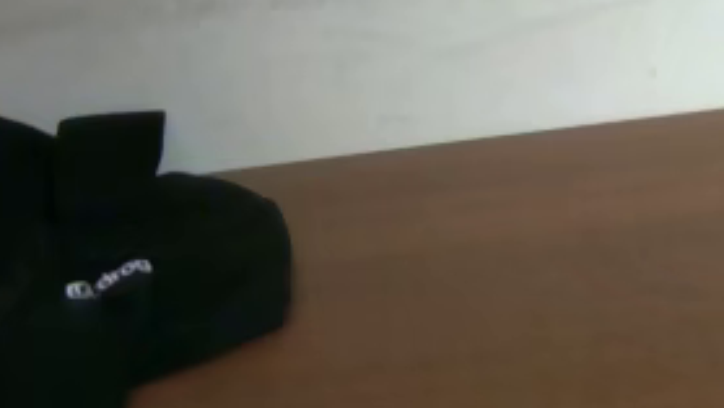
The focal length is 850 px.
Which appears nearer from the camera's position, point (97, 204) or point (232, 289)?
point (232, 289)

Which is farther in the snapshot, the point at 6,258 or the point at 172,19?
the point at 172,19

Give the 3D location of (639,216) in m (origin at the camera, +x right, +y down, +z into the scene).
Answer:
(0.165, 0.008, 0.482)

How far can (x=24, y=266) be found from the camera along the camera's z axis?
53.3 cm

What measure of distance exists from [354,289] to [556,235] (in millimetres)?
120

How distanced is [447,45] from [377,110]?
7.1cm

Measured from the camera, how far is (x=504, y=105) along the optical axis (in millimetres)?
617

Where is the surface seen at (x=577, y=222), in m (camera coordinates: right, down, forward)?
(0.128, 0.011, 0.489)

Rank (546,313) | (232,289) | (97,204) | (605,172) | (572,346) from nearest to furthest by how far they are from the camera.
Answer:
(572,346) < (546,313) < (232,289) < (605,172) < (97,204)

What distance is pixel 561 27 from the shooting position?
0.586 meters

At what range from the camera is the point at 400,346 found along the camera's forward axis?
1.367 feet

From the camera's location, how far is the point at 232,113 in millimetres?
640

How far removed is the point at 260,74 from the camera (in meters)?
0.625

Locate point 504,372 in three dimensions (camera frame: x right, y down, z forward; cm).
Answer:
(6.6, 7.8, 38.2)

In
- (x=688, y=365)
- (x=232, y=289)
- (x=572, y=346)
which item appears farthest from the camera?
(x=232, y=289)

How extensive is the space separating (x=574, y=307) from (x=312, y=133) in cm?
28.6

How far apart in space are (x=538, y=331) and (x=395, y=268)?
0.347 ft

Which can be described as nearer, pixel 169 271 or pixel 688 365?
pixel 688 365

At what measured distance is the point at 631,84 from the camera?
600 mm

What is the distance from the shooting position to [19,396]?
432mm

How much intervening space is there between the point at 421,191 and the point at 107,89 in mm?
238

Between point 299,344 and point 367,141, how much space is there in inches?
9.37

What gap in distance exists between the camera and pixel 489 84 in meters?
0.611
